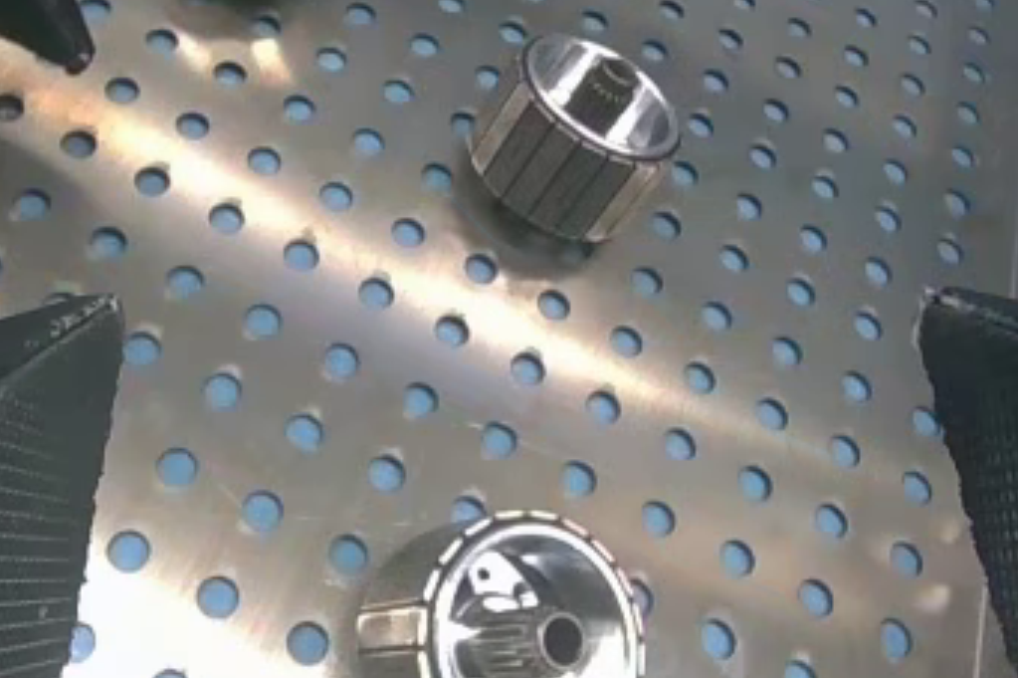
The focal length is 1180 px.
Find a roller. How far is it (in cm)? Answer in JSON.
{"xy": [523, 649], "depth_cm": 16.1}
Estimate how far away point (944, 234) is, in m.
0.27
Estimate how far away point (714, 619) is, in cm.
20.0
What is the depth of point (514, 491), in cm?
20.3
